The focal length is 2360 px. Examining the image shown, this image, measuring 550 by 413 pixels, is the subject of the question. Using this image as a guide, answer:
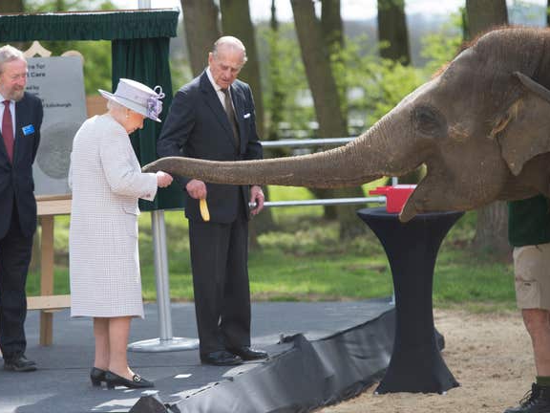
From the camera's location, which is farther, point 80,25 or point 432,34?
point 432,34

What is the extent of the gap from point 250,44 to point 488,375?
17.4m

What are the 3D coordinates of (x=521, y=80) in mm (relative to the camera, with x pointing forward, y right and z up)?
(11631, 1214, 618)

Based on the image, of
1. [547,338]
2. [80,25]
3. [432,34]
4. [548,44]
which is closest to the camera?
[548,44]

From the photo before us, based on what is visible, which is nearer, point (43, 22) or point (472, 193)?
point (472, 193)

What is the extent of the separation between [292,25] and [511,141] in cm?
4434

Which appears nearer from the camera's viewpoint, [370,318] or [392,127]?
[392,127]

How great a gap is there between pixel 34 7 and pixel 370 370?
108ft

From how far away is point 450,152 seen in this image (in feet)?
39.9

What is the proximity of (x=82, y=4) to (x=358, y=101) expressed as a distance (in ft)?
25.5

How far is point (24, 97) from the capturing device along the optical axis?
16.3 meters

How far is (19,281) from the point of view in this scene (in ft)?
53.5

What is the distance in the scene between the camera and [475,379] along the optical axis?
18.0 metres

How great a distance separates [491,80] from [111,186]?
2969mm

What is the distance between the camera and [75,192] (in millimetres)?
14283

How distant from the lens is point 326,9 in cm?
4640

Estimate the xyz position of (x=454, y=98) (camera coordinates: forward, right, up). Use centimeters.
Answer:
(1212, 92, 55)

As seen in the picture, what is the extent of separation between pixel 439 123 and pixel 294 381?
12.8ft

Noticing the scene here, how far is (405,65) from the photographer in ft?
144

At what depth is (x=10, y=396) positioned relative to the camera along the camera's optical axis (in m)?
14.2

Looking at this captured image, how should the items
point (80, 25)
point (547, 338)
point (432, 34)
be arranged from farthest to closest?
1. point (432, 34)
2. point (80, 25)
3. point (547, 338)

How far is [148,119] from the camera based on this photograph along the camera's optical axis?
58.0ft

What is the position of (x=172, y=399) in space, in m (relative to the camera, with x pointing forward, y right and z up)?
(13.06, -0.57, -1.06)
